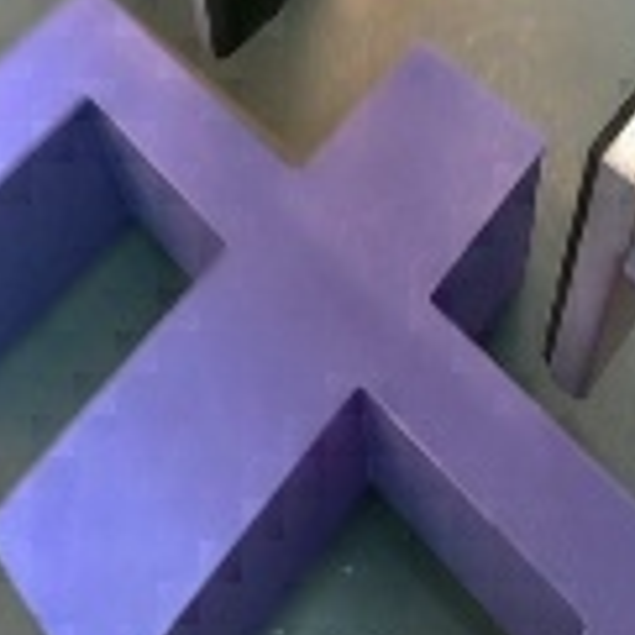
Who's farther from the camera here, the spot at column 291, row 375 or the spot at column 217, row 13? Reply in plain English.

That would be the spot at column 217, row 13.

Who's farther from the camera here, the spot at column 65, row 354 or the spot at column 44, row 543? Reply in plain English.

That would be the spot at column 65, row 354.

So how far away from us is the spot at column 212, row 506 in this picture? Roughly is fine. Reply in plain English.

Estimated at 123 millimetres.

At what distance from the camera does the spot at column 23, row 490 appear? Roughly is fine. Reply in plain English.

127 millimetres from the camera.

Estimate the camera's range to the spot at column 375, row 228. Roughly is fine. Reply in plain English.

It's about 140 millimetres away.

